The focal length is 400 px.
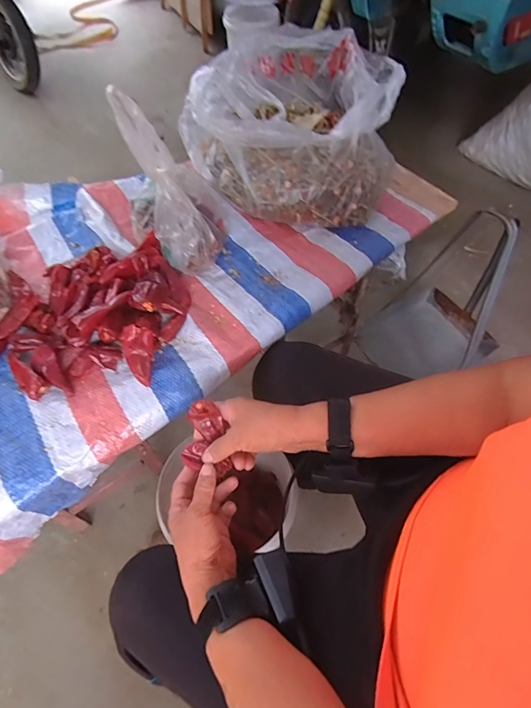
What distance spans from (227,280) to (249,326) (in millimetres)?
102

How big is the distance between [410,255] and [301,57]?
0.724 meters

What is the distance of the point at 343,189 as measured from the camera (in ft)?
2.161

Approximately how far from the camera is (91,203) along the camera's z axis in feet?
2.333

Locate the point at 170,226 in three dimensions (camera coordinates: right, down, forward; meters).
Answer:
(-0.146, -0.195, 0.618)

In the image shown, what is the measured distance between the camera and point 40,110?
5.982 feet

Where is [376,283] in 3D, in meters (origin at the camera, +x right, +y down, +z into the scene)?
(0.356, -0.225, 1.291)

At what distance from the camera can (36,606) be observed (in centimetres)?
82.3

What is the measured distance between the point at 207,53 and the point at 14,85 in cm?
94.2

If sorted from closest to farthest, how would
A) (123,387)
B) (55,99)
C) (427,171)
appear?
(123,387), (427,171), (55,99)

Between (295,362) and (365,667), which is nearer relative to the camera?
(365,667)

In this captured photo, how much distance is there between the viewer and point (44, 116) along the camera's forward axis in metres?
1.794

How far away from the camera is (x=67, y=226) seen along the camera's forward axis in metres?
0.700

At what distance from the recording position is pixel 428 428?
15.00 inches

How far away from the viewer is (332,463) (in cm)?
41.6

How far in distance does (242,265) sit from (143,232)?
0.172 m

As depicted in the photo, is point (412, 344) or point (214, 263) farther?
point (412, 344)

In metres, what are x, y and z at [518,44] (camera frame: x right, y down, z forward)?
(0.801, -0.980, 1.286)

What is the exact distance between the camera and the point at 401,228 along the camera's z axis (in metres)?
0.717

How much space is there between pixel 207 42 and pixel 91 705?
256.0 centimetres

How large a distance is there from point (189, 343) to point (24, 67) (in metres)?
1.970

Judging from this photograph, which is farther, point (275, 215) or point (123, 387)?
point (275, 215)

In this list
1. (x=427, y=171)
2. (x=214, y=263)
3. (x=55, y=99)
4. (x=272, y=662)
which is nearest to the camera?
(x=272, y=662)
